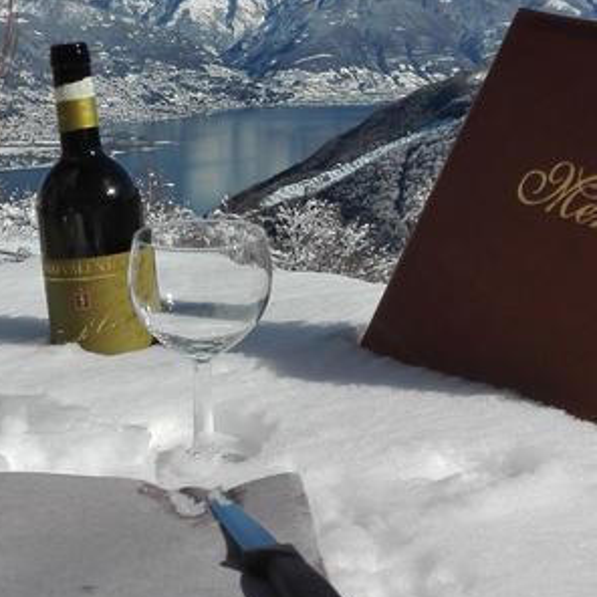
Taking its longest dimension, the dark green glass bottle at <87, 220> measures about 30.1 cm.
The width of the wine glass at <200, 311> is 9.8 cm.
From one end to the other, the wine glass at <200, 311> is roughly 20.3 cm.
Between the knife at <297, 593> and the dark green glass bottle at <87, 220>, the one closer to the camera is the knife.
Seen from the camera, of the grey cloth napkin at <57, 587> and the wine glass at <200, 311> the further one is the wine glass.
